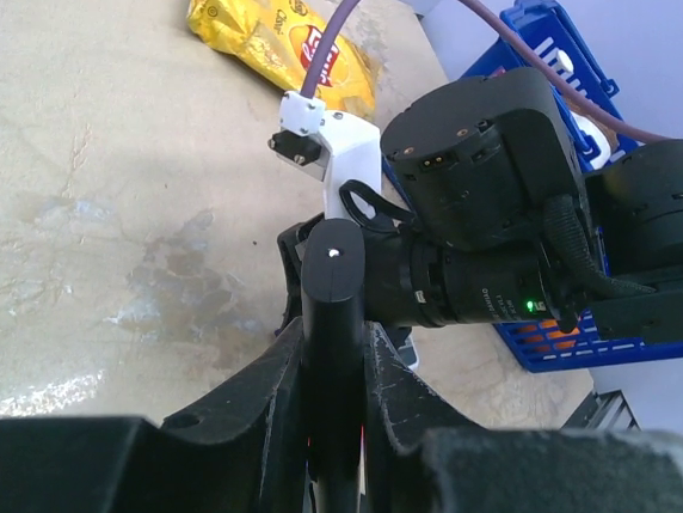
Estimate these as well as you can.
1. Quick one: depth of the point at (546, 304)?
20.4 cm.
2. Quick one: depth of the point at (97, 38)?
36.9 cm.
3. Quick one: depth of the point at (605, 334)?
19.1 cm.
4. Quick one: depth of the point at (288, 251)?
27.2 cm.
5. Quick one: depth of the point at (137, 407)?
28.3 cm.
